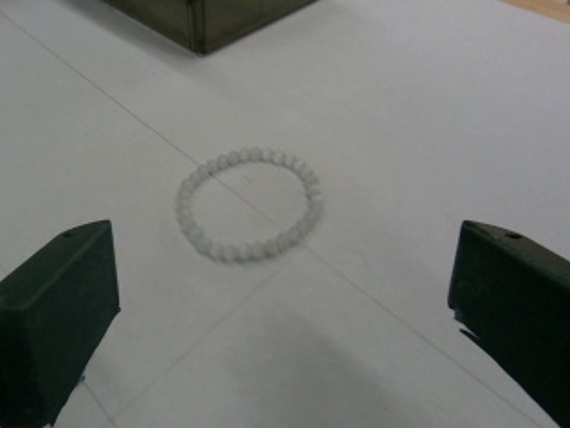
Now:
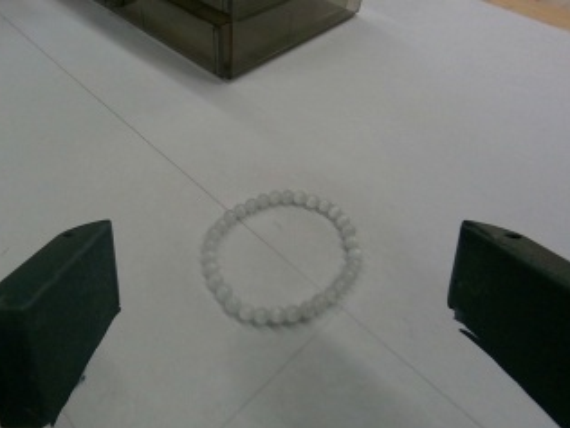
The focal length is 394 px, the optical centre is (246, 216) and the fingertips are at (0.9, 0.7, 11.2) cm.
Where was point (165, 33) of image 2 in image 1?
[143, 13]
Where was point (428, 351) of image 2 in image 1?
[380, 280]
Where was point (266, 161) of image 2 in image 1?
[237, 124]
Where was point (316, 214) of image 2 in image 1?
[282, 168]
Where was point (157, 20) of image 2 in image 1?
[136, 2]
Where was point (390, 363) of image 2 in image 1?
[346, 290]
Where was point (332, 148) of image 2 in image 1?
[299, 113]
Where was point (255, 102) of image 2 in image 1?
[228, 74]
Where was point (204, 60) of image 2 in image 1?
[180, 37]
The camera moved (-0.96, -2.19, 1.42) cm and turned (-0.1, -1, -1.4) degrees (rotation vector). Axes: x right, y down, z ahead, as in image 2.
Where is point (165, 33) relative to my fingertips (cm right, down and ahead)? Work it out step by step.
In image 1: (143, 13)
Lens distortion: small
Without the rotation = (143, 13) rotated by (0.1, 1, 1.4) degrees = (155, 11)
Parallax in y = 11 - 33 = -22 px
Pixels from centre = 11 - 216 = -205 px
Depth = (focal length × move down - pixels from centre × move ahead) / parallax = (394 × (-2.19) - (-205) × 1.42) / (-22) = (-862.86 - (-291.1)) / (-22) = -571.76 / (-22) = 26.0 cm
Right of the camera = (x - centre x) × depth / focal length = (165 - 246) × 26.0 / 394 = -5.3 cm
Down from the camera = (y - centre y) × depth / focal length = (33 - 216) × 26.0 / 394 = -12.1 cm
Offset = (right, down, depth) - fingertips = (-5.3, -12.1, 26.0) - (0.9, 0.7, 11.2) = (-6.2, -12.8, 14.8) cm
Between the fingers? no
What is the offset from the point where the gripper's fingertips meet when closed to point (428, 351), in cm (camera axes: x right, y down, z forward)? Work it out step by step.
In image 1: (380, 280)
Lens distortion: small
Without the rotation = (380, 280) rotated by (0.1, 1, 1.4) degrees = (386, 283)
Parallax in y = 283 - 351 = -68 px
Pixels from centre = 283 - 216 = 67 px
Depth = (focal length × move down - pixels from centre × move ahead) / parallax = (394 × (-2.19) - 67 × 1.42) / (-68) = (-862.86 - 95.14) / (-68) = -958 / (-68) = 14.1 cm
Right of the camera = (x - centre x) × depth / focal length = (428 - 246) × 14.1 / 394 = 6.5 cm
Down from the camera = (y - centre y) × depth / focal length = (351 - 216) × 14.1 / 394 = 4.8 cm
Offset = (right, down, depth) - fingertips = (6.5, 4.8, 14.1) - (0.9, 0.7, 11.2) = (5.6, 4.1, 2.9) cm
Between the fingers? no
